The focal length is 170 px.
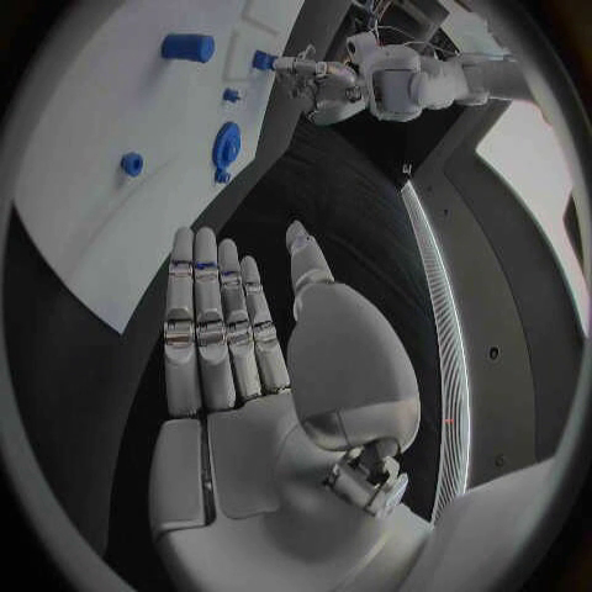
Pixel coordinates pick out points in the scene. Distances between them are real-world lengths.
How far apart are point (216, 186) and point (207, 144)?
0.084 metres

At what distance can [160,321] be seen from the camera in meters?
0.238

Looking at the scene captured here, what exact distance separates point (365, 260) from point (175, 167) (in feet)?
3.516

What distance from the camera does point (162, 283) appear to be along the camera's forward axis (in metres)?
0.211

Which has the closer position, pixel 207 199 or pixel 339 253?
pixel 207 199

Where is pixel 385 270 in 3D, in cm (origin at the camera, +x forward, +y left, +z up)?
(106.5, -64.8, 13.7)

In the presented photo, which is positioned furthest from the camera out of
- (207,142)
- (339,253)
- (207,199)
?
(339,253)

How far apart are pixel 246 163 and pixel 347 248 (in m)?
0.805

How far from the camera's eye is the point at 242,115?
19.9cm

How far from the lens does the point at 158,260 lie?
0.174 meters

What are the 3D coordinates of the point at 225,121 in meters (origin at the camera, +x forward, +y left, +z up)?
(0.169, 0.095, 0.192)

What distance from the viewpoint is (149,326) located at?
0.206m

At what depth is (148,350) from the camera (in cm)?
21.6

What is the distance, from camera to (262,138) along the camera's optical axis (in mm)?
358

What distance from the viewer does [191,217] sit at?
0.215 m

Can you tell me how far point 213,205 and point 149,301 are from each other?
0.620 feet

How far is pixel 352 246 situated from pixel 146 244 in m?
1.061

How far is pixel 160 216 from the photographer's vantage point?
146mm

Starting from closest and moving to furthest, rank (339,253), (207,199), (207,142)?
(207,142)
(207,199)
(339,253)

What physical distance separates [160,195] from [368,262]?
1.095 metres

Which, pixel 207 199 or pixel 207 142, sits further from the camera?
pixel 207 199

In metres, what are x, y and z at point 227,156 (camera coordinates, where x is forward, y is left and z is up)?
(0.202, 0.098, 0.165)
